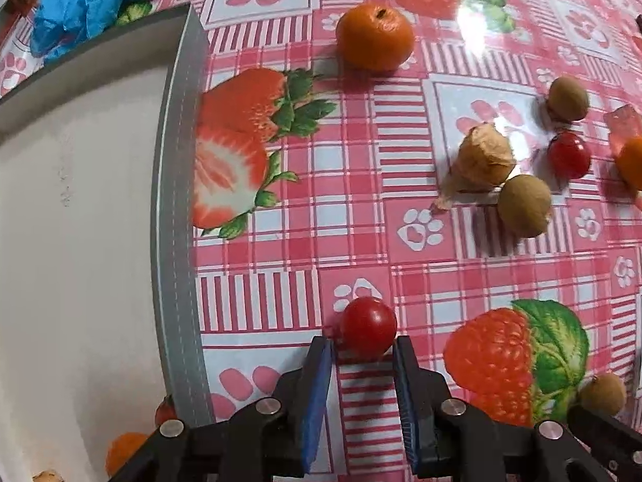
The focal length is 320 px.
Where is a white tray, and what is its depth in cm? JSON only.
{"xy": [100, 296], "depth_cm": 12.2}
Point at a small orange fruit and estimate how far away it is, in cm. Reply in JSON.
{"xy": [374, 38], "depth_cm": 11.9}
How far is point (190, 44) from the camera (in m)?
0.109
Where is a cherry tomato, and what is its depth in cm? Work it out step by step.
Location: (369, 322)
Endpoints: (368, 296), (368, 356)
Span in the image = 356 − 296 = 60 px
Physical span ≈ 2.3 cm
Distance from the camera = focal length × physical span / span in the image = 320 × 2.3 / 60 = 12.3 cm
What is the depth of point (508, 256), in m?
0.141
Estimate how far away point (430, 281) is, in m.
0.138
